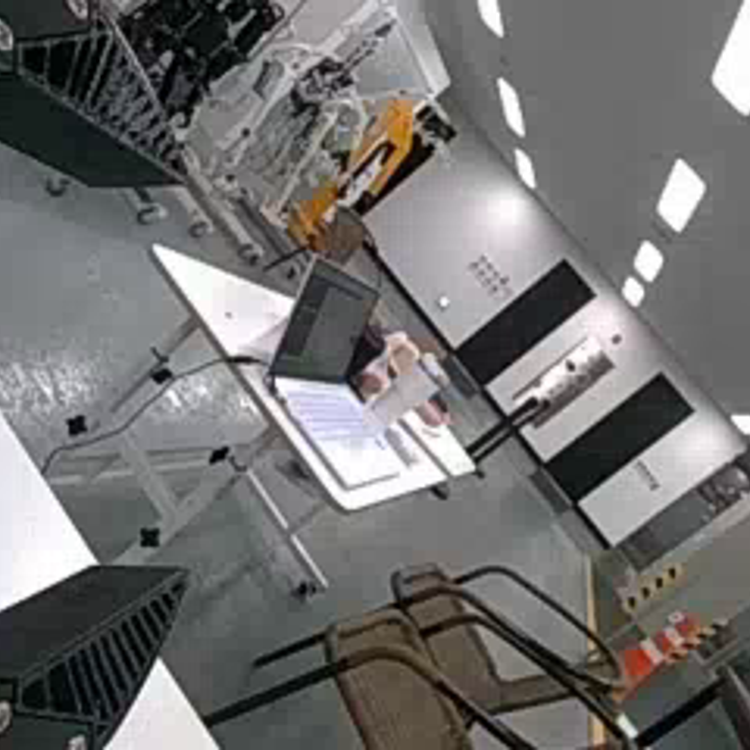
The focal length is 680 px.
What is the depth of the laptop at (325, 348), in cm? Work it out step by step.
True size ~ 39.6 cm
Edges: (312, 264), (348, 490)
Apparent size = sqrt((348 - 312)**2 + (490 - 264)**2) = 229 px
Distance from the camera = focal length * true size / apparent size = 680 * 39.6 / 229 = 117.6 cm
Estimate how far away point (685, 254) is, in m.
6.136
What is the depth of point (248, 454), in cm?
122.9
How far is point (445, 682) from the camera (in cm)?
115.8
